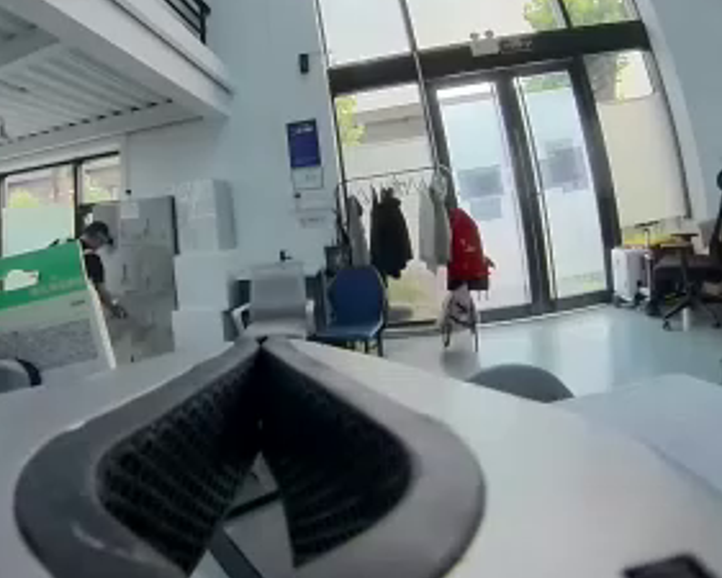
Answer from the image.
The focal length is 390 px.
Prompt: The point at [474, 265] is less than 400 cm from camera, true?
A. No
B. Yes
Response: B

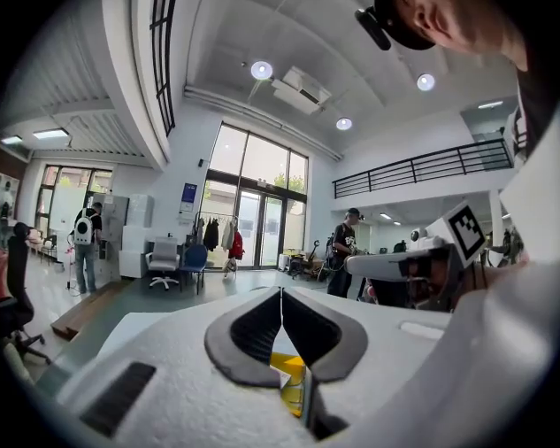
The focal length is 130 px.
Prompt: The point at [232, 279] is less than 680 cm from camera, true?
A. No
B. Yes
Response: B

